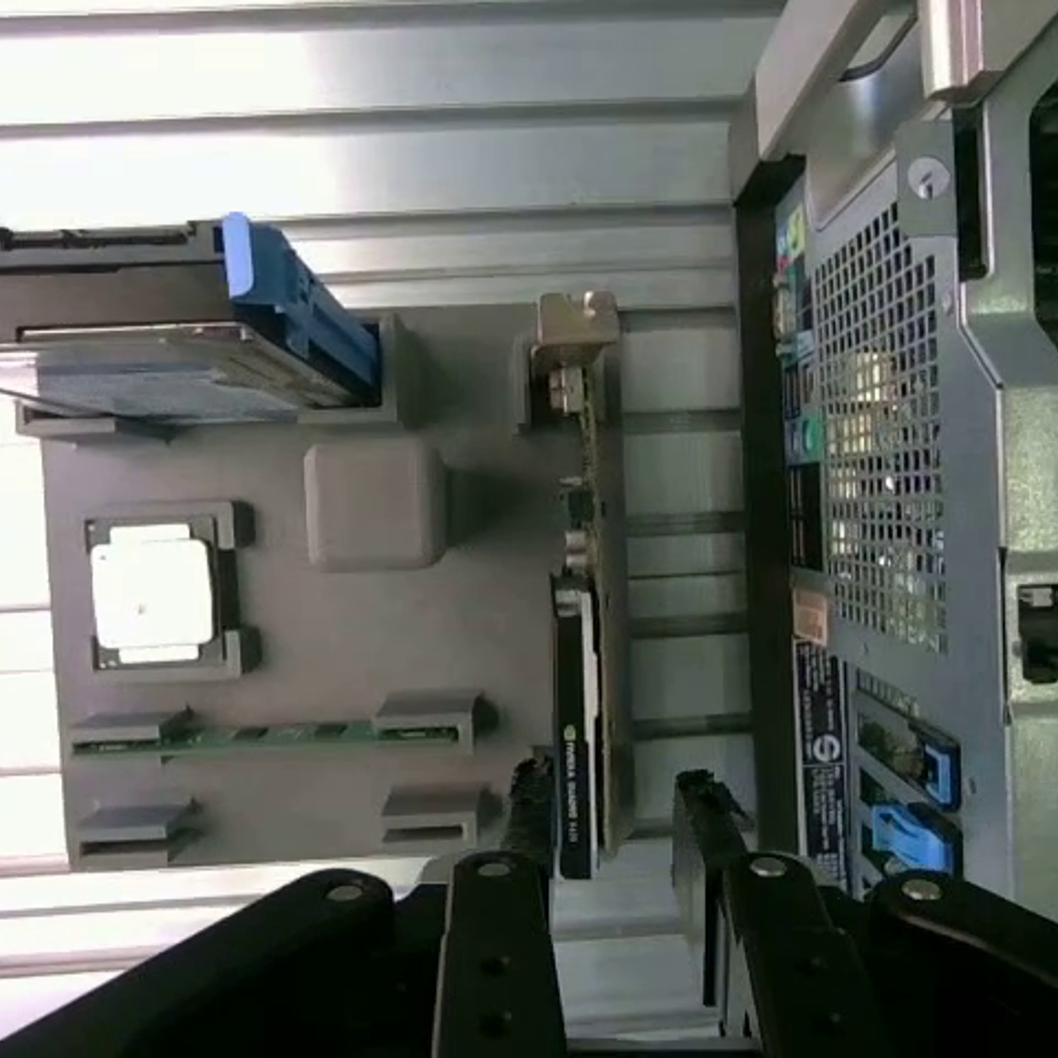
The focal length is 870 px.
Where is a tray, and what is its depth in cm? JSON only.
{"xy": [373, 505], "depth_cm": 18.8}
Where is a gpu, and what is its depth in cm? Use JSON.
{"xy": [587, 640], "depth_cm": 25.5}
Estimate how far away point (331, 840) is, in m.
0.332
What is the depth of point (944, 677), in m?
0.199
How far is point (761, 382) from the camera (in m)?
0.318
